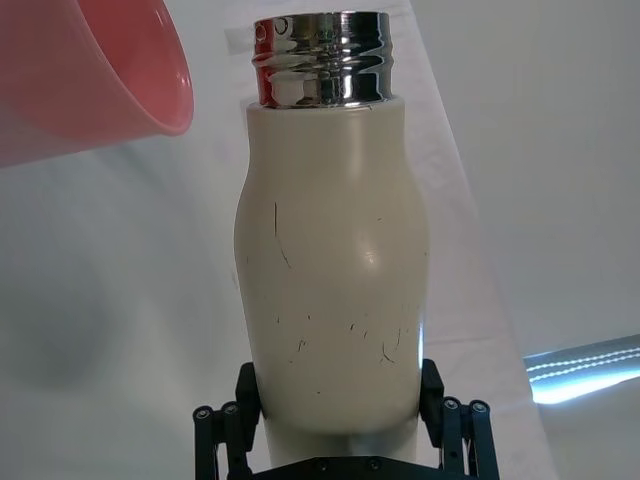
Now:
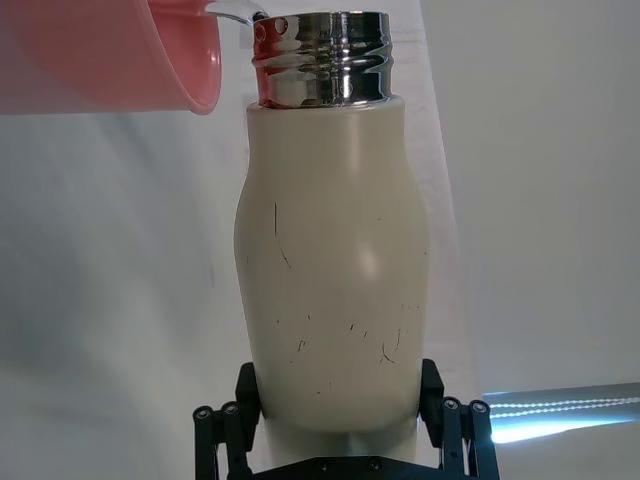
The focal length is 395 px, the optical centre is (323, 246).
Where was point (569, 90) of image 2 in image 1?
[571, 32]
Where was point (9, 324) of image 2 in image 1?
[48, 349]
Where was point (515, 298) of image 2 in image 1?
[545, 256]
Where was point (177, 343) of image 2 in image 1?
[209, 347]
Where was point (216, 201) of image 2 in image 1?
[228, 208]
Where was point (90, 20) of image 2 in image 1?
[56, 75]
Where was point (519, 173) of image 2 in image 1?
[530, 128]
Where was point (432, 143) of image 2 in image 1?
[434, 114]
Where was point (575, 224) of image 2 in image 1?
[598, 170]
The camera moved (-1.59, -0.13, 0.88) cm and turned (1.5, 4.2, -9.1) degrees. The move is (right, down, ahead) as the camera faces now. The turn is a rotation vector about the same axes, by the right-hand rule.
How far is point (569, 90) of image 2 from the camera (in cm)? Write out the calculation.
Match in image 1: (571, 32)
Lens distortion: small
Corrected for the turn = (571, 32) rotated by (-1.5, -4.2, 9.1) degrees = (557, 91)
Shift in x = 557 - 569 = -12 px
Pixels from centre = 557 - 323 = 234 px
Depth = (focal length * move right - pixels from centre * move ahead) / shift = (395 * (-1.59) - 234 * 0.88) / (-12) = (-628.05 - 205.92) / (-12) = -833.97 / (-12) = 69.5 cm
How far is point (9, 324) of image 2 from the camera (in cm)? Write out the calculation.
Match in image 1: (48, 349)
Lens distortion: small
Corrected for the turn = (48, 349) rotated by (-1.5, -4.2, 9.1) degrees = (-14, 316)
Shift in x = -14 - 9 = -23 px
Pixels from centre = -14 - 323 = -337 px
Depth = (focal length * move right - pixels from centre * move ahead) / shift = (395 * (-1.59) - (-337) * 0.88) / (-23) = (-628.05 - (-296.56)) / (-23) = -331.49 / (-23) = 14.4 cm
